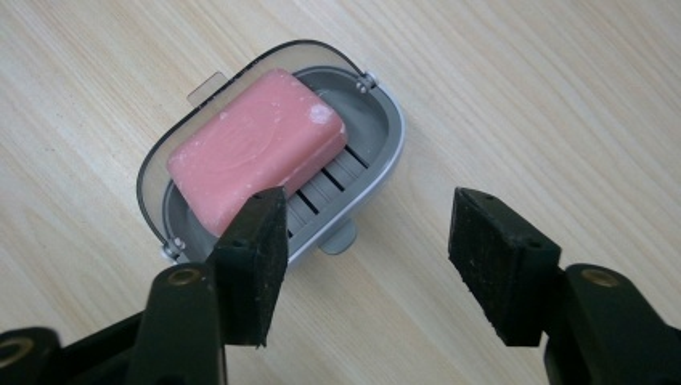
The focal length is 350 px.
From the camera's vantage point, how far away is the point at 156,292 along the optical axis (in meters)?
0.063

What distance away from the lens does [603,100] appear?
9.10 inches

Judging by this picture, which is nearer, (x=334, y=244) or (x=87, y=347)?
(x=87, y=347)

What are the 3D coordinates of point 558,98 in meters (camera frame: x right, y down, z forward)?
(0.145, -0.062, 0.230)

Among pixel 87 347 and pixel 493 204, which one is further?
pixel 493 204

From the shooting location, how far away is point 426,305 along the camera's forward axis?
21.4 centimetres

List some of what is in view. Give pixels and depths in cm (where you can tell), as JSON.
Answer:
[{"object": "grey slatted dish", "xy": [378, 145], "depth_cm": 18.6}, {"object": "smoky clear lid", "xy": [156, 172]}, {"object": "pink soap bar", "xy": [257, 148], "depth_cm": 16.2}]

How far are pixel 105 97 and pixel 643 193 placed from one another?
0.354 meters

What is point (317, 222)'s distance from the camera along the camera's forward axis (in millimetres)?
170

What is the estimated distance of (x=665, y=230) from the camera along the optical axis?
226 mm

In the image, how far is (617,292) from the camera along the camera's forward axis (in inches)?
2.50

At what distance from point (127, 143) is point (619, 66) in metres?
0.327

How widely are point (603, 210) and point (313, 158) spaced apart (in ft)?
0.638

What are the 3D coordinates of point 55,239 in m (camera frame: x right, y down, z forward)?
(-0.173, 0.029, 0.211)

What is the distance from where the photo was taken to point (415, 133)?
223mm

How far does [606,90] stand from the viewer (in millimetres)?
232

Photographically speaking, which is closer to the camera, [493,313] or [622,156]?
[493,313]

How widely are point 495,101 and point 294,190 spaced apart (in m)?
0.147
